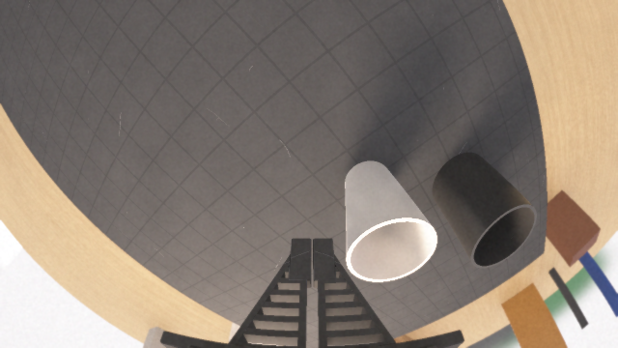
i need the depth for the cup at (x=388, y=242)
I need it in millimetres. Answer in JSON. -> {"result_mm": 209}
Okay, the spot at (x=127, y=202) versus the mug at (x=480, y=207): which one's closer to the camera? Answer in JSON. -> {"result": "mug at (x=480, y=207)"}
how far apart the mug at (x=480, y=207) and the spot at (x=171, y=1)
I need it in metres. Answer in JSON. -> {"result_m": 0.322}
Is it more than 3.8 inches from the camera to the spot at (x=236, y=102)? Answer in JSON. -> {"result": true}
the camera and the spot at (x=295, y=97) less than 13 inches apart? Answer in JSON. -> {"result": true}
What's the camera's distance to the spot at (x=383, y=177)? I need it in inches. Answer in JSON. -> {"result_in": 8.0}
